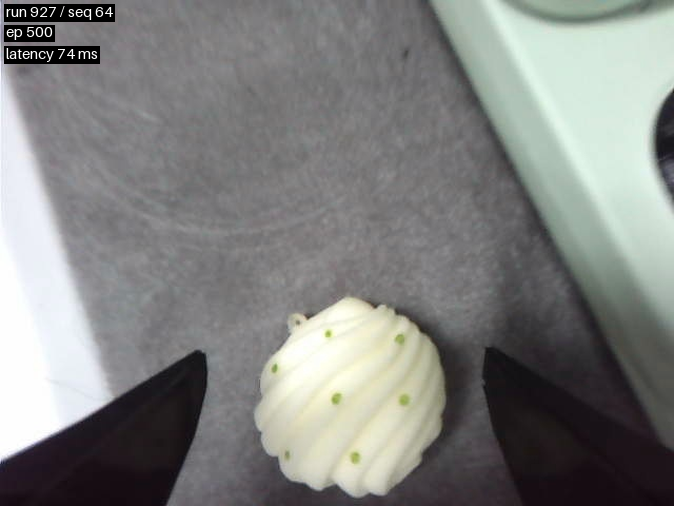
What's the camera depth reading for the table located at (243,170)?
0.173 m

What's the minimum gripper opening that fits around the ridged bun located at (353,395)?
0.054 m

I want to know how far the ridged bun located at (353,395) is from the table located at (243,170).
0.091 m

